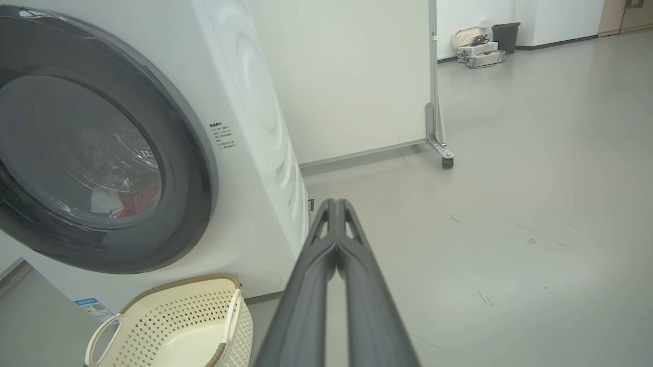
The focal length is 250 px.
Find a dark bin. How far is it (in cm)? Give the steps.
Location: (506, 36)
Edges: (505, 23), (508, 53)
Size in the image = √((508 - 505)² + (53 - 23)²) = 30 px
Physical size ≈ 27.3 cm
Distance = focal length × physical size / size in the image = 250 × 27.3 / 30 = 227.5 cm
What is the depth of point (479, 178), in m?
0.914
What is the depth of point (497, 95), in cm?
163.3
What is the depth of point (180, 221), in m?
0.455
